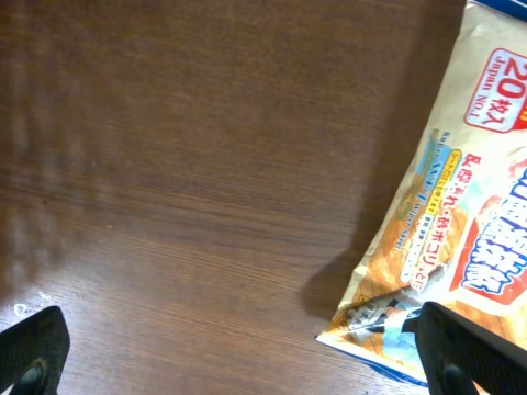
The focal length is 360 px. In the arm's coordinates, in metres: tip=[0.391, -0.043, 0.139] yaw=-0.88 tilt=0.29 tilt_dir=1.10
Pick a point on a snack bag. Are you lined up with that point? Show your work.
Snack bag: pixel (483, 240)
Going straight down, the gripper lands at: (270, 208)
Offset right in the picture ≈ 0.118 m
Offset up in the picture ≈ -0.006 m
Picture right, in the arm's axes = (cos(yaw), sin(yaw)) = (cos(-0.88), sin(-0.88)) = (0.637, -0.771)
Picture up, in the arm's axes = (-sin(yaw), cos(yaw)) = (0.771, 0.637)
Move = offset right × picture right + offset up × picture up = 0.118 × (0.637, -0.771) + (-0.006) × (0.771, 0.637) = (0.071, -0.095) m
New position = tip + move = (0.391, -0.043) + (0.071, -0.095) = (0.462, -0.138) m
Distance to move = √(0.071² + (-0.095)²) = 0.119 m
Lined up (within 0.02 m)? 0.119 ≥ 0.02, so no
